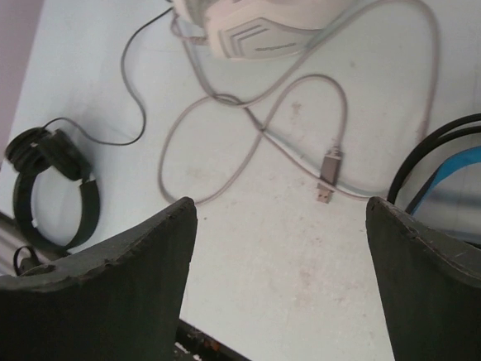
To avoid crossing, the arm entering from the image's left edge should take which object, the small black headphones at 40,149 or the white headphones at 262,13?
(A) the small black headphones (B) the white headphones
(A) the small black headphones
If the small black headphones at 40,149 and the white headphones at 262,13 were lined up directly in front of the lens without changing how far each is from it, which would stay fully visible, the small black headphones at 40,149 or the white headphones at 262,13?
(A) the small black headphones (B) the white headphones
(B) the white headphones
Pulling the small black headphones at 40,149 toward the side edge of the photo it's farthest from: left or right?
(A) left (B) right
(B) right
